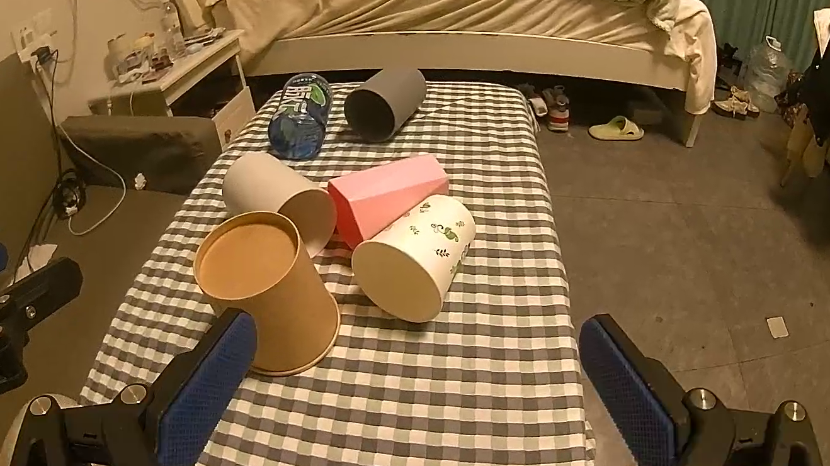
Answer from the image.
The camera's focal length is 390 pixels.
> After rotating the frame by 180°, which direction from the grey-white cup seen at <281, 190>, left or right, would you look to find the white leaf-print cup seen at <417, 256>?
A. right
B. left
B. left
> If this picture were rotated 90 degrees clockwise, which of the pink cup seen at <389, 190> or the dark grey cup seen at <385, 102> would be further left?
A. the dark grey cup
B. the pink cup
B. the pink cup
> Which of the dark grey cup seen at <385, 102> or the white leaf-print cup seen at <417, 256> sits with a smaller gap to the image's upper border?
A. the dark grey cup
B. the white leaf-print cup
A. the dark grey cup
> If you stood facing the lens, would the white leaf-print cup seen at <417, 256> be on your right compared to the grey-white cup seen at <281, 190>?
A. yes
B. no
B. no
> Is the sign of range_to(the dark grey cup seen at <385, 102>) minus range_to(the white leaf-print cup seen at <417, 256>) negative or positive?
A. negative
B. positive
B. positive
